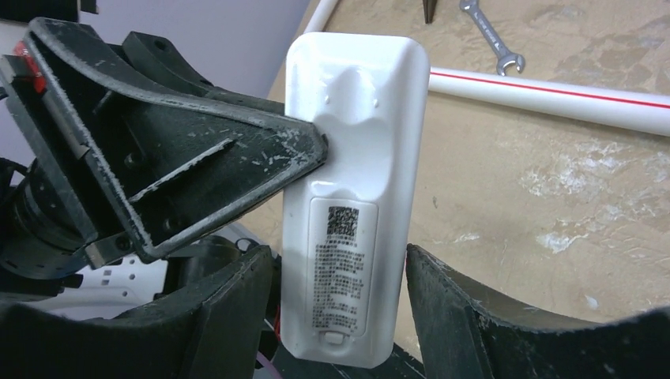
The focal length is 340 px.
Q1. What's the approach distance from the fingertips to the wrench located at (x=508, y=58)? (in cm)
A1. About 24.1 centimeters along the axis.

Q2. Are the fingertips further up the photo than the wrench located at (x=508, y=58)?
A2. No.

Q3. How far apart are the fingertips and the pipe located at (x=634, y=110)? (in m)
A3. Looks like 0.231 meters.

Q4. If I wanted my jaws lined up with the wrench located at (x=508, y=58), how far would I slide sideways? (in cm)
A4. My estimate is 16.5 centimeters right.

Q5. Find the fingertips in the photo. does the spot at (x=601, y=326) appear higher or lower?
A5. In the photo, the spot at (x=601, y=326) appears lower than the fingertips.

